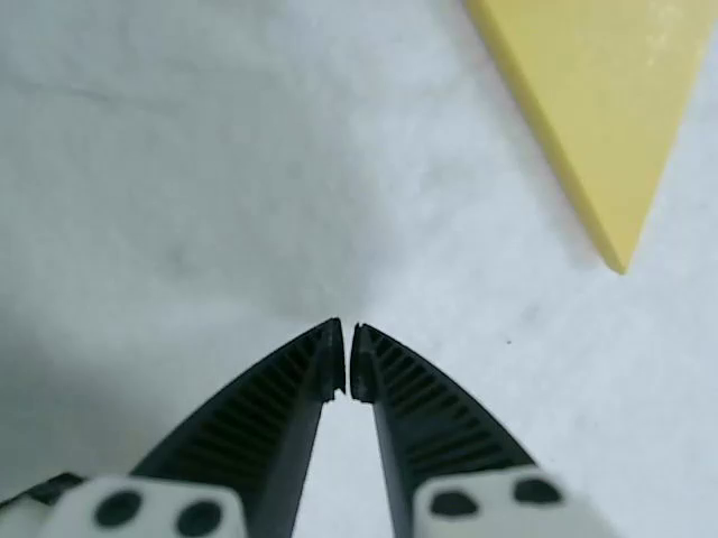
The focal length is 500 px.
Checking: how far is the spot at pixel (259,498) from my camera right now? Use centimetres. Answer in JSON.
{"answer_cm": 7.8}
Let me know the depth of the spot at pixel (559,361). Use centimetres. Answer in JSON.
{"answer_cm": 14.5}
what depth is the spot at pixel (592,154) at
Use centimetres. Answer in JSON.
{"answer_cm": 11.8}
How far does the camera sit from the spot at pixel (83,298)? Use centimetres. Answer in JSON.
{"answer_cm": 13.0}
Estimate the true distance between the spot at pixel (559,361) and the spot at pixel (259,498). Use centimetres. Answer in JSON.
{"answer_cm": 9.8}
